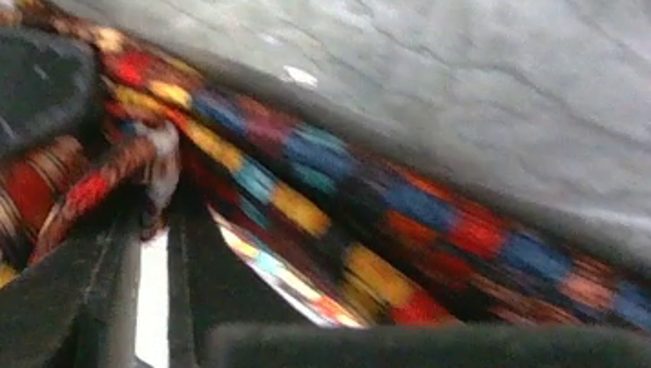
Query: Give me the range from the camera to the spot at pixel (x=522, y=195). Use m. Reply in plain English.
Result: From the lens, the spot at pixel (x=522, y=195) is about 0.108 metres away.
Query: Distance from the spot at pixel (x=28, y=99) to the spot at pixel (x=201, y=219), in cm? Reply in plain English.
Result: The spot at pixel (x=28, y=99) lies at a distance from the spot at pixel (x=201, y=219) of about 3.2 centimetres.
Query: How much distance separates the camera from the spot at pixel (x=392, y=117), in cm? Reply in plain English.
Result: The spot at pixel (x=392, y=117) lies at roughly 10.7 centimetres from the camera.
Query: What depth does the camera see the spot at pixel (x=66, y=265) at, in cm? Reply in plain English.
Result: In this image, the depth of the spot at pixel (x=66, y=265) is roughly 9.6 centimetres.
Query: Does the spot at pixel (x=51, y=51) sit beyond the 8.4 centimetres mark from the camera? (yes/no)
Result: Yes
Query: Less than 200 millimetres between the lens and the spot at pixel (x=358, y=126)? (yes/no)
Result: Yes
